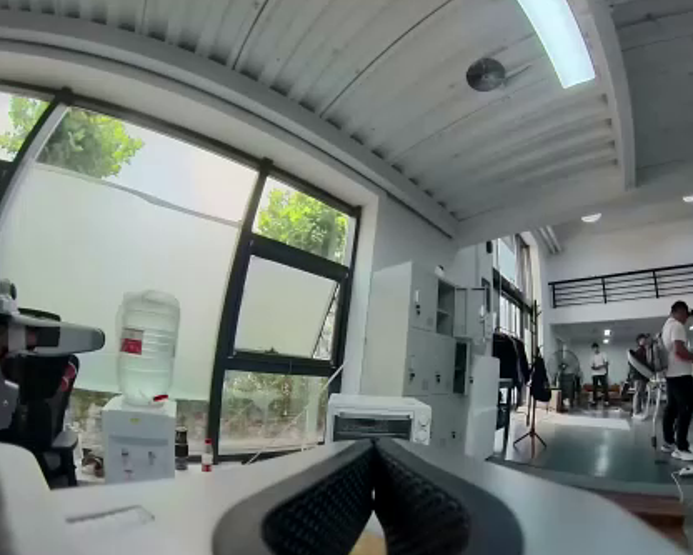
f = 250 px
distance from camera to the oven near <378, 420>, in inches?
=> Maybe 34.6 in.
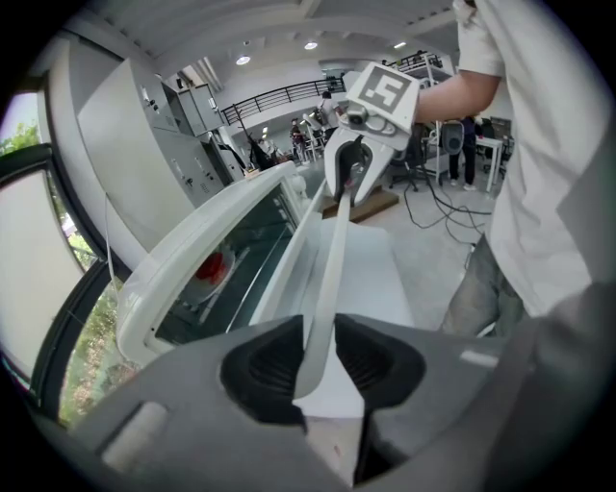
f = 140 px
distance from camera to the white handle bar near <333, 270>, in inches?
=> Maybe 5.0 in.
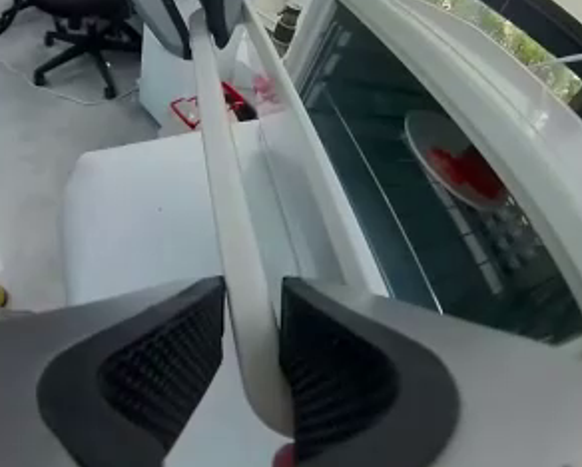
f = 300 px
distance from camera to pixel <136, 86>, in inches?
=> Maybe 47.9 in.
